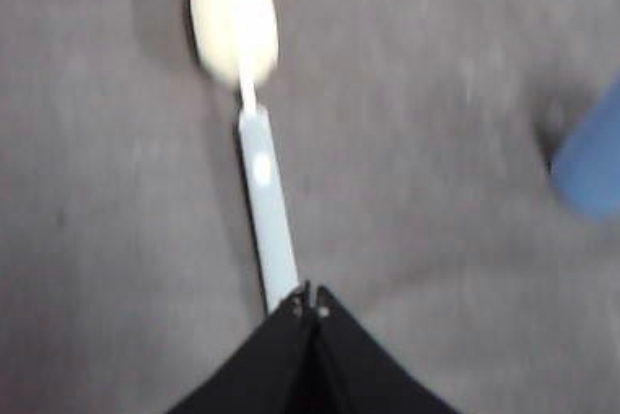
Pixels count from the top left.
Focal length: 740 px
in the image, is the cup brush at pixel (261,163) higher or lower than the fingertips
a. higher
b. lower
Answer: a. higher
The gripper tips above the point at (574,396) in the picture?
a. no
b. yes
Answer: b. yes
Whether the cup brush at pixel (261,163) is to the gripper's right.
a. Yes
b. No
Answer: b. No
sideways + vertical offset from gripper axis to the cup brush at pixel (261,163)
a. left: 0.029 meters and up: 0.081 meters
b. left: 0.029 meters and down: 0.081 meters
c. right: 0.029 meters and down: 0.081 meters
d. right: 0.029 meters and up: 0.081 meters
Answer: b. left: 0.029 meters and down: 0.081 meters
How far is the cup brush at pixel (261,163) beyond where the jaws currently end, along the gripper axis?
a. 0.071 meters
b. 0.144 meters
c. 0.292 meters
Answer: c. 0.292 meters
